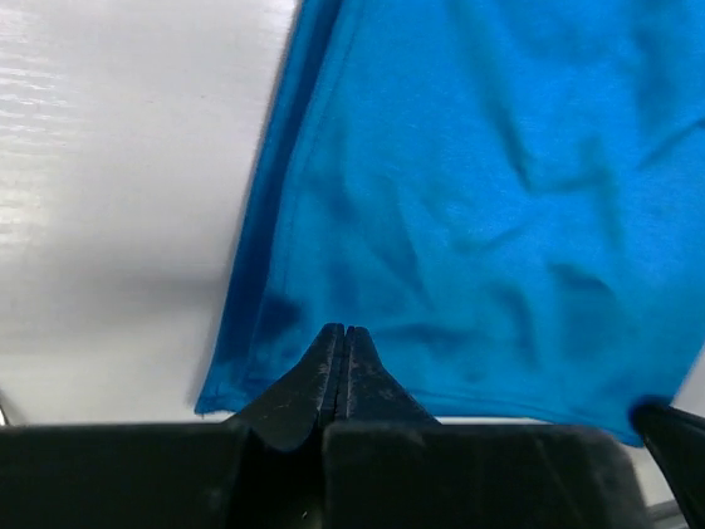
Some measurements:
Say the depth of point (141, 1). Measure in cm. About 12.2cm from the camera.
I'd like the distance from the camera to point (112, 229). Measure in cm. Around 14.0cm.
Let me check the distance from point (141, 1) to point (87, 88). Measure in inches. My estimate is 1.0in.
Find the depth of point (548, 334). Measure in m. I'd estimate 0.230m.
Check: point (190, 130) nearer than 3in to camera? no
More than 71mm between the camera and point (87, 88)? yes
